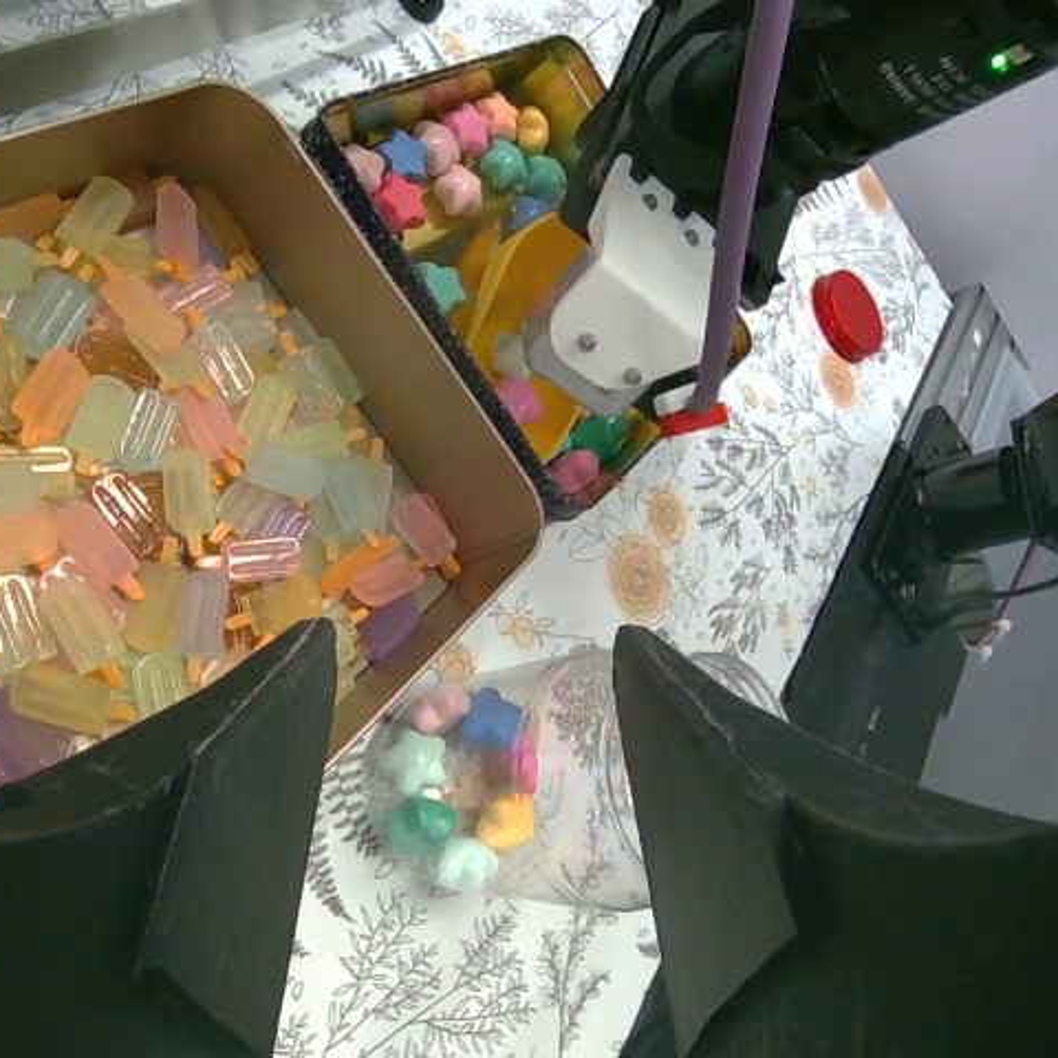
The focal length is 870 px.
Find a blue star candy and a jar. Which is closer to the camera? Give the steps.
Blue star candy: pixel (402, 148), depth ≈ 35.5 cm
Jar: pixel (501, 787), depth ≈ 27.0 cm
Compare the depths: 27.0 < 35.5
Closer to the camera: jar
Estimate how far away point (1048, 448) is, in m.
0.505
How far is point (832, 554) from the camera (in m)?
0.511
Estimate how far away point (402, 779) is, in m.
0.295
